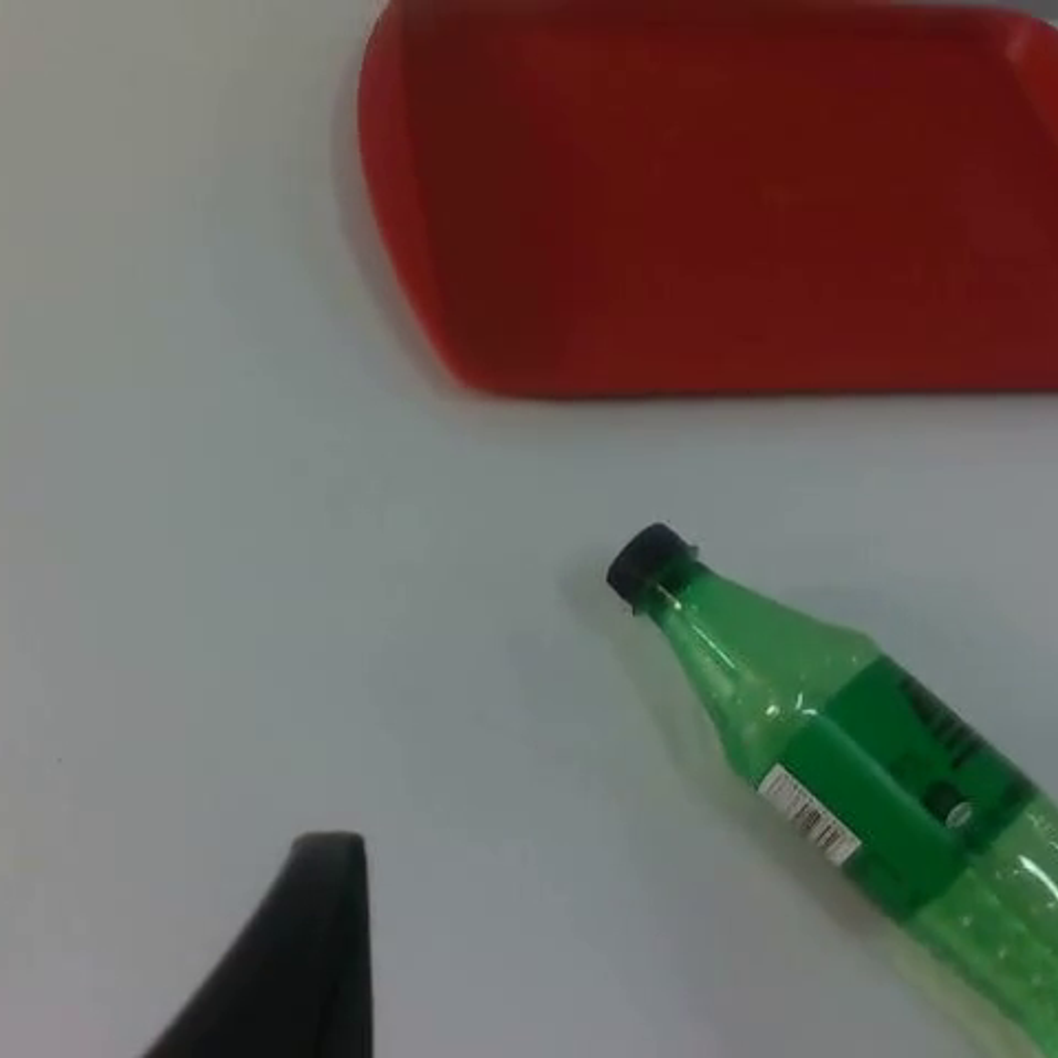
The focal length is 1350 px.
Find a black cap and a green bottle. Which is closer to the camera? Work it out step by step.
Black cap: pixel (653, 549), depth: about 45.5 cm
Green bottle: pixel (913, 805), depth: about 38.9 cm
Compare the depths: 38.9 < 45.5
Closer: green bottle
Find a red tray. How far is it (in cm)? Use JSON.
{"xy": [629, 203], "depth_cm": 60.1}
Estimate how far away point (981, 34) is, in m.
0.697
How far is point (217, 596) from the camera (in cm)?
46.7
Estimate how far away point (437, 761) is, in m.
0.442
